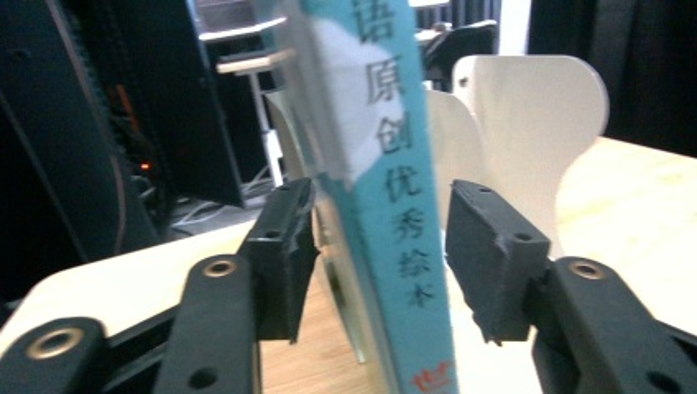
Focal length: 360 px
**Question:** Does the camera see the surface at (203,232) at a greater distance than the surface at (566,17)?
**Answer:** Yes.

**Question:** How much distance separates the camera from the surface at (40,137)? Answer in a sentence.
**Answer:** Measured from the camera, the surface at (40,137) is 1057 millimeters away.

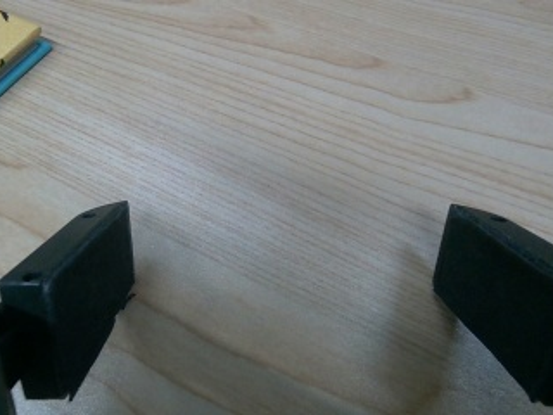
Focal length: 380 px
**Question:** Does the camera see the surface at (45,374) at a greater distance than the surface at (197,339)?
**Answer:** No.

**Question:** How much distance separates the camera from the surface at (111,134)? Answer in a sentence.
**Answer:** Measured from the camera, the surface at (111,134) is 120 millimeters away.

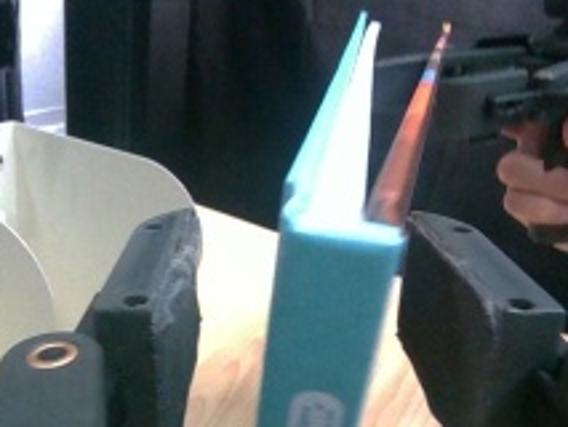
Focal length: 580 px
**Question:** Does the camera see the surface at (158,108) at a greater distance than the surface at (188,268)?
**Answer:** Yes.

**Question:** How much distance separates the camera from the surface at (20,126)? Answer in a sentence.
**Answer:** Measured from the camera, the surface at (20,126) is 329 millimeters away.

